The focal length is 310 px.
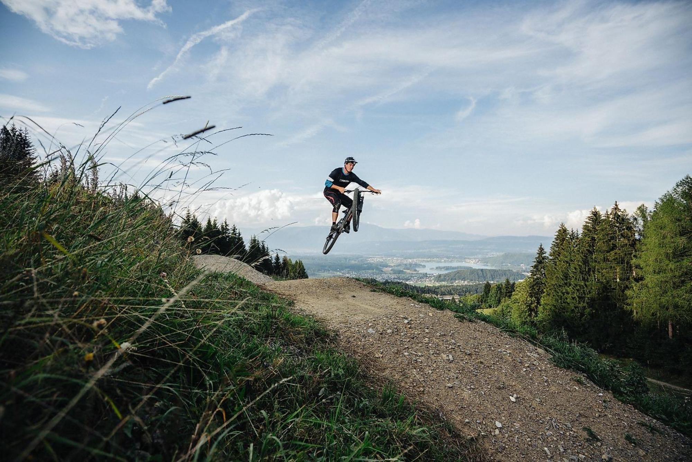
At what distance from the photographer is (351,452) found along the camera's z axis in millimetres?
2482

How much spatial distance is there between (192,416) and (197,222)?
2816mm

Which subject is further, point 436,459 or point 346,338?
point 346,338

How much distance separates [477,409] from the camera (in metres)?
5.39

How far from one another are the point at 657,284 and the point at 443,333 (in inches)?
1080

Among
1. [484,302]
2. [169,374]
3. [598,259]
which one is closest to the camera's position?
[169,374]

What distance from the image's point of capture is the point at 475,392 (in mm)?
5832

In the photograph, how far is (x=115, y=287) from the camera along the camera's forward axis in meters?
1.94

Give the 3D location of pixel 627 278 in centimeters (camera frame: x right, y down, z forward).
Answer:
(2743, 463, 3044)

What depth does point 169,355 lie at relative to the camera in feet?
6.93

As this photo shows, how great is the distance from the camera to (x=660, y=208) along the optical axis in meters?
25.0

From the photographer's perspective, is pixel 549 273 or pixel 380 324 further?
pixel 549 273

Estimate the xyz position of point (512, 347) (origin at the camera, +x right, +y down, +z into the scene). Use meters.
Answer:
(4.32, 3.01, 8.07)

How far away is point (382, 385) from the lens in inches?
186

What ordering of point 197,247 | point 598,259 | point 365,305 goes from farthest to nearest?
point 598,259 > point 365,305 > point 197,247

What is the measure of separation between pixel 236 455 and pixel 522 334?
9.42m

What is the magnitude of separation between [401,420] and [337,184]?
8.03 metres

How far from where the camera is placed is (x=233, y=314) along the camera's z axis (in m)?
3.70

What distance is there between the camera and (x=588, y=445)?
18.1 ft

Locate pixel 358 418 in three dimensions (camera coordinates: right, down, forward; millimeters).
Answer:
(133, 1928, 3201)

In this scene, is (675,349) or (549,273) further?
(549,273)

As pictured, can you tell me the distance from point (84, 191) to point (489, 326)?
9.41 metres

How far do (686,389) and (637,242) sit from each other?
41.3ft
